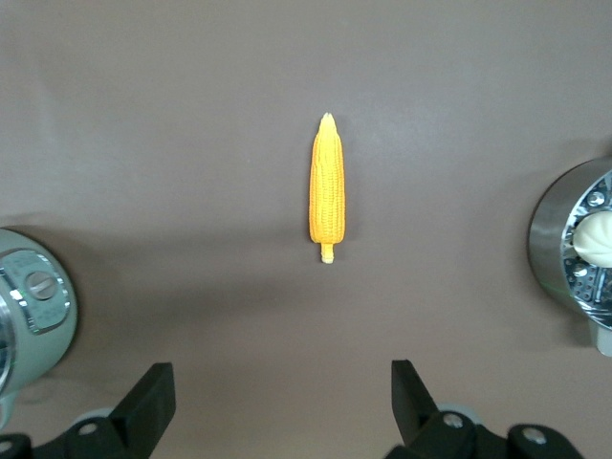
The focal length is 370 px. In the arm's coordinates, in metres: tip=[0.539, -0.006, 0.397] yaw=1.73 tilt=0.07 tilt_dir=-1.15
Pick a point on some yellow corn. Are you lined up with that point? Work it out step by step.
Yellow corn: at (326, 215)
Going straight down, the gripper lands at: (315, 239)
Offset right in the image ≈ 0.017 m
Offset up in the image ≈ 0.034 m
Image right, in the arm's axes = (cos(yaw), sin(yaw)) = (cos(1.73), sin(1.73)) = (-0.159, 0.987)
Image up, in the arm's axes = (-sin(yaw), cos(yaw)) = (-0.987, -0.159)
Move = offset right × image right + offset up × image up = 0.017 × (-0.159, 0.987) + 0.034 × (-0.987, -0.159) = (-0.036, 0.011) m
New position = tip + move = (0.539, -0.006) + (-0.036, 0.011) = (0.503, 0.005) m
Distance to move = √((-0.036)² + 0.011²) = 0.038 m
Lined up (within 0.02 m)? 0.038 ≥ 0.02, so no
